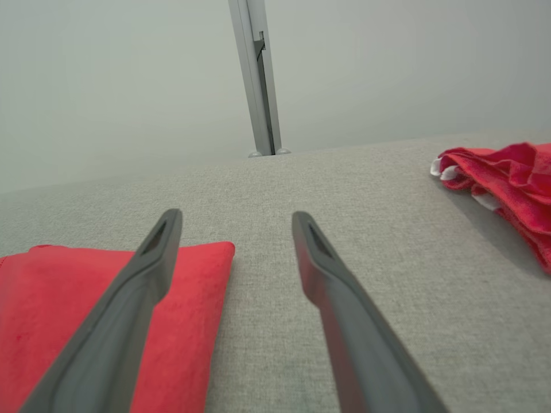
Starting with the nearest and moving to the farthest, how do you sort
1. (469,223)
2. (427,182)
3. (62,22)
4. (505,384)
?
(505,384) < (469,223) < (427,182) < (62,22)

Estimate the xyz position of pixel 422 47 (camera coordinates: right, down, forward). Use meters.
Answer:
(0.284, -0.309, 0.567)

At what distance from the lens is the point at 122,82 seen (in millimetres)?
621

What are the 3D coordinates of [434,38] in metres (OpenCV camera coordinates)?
(0.302, -0.321, 0.557)

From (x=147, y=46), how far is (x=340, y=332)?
2.292 ft

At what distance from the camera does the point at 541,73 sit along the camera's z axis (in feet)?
1.896

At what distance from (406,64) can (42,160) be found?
0.983 m

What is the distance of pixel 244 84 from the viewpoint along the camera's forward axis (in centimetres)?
62.1

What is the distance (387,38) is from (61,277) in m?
0.649

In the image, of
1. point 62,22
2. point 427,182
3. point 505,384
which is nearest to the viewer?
point 505,384

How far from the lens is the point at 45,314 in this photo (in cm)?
15.5

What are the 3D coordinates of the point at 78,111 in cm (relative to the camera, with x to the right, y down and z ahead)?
(-50.7, -24.6, 66.1)

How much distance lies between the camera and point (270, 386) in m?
0.152

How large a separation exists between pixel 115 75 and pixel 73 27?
0.126 meters

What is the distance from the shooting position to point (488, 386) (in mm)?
145

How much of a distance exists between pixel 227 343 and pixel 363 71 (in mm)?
596

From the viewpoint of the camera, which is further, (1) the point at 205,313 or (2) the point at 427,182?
(2) the point at 427,182

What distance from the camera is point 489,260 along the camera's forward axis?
0.669 feet

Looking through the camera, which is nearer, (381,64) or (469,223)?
(469,223)

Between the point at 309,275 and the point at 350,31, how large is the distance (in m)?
0.607

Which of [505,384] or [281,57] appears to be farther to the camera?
[281,57]

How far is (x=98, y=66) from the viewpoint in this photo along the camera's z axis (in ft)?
1.964

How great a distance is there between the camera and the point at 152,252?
81mm
